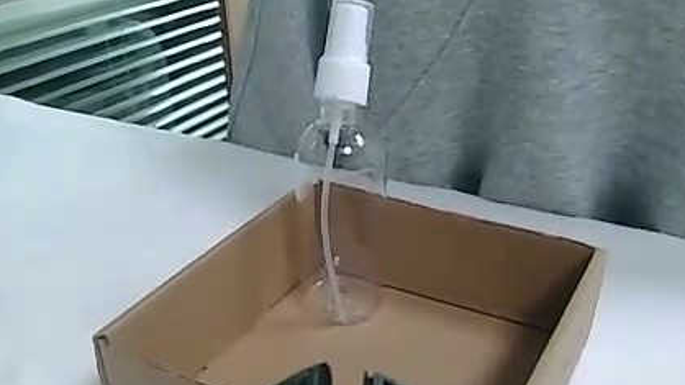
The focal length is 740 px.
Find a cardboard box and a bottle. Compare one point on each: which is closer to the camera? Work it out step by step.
Cardboard box: at (480, 326), depth: about 37.4 cm
Bottle: at (341, 151), depth: about 33.2 cm
Depths: 33.2 < 37.4
Closer: bottle
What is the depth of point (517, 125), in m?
0.464
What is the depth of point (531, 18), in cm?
42.5
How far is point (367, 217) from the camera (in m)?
0.358
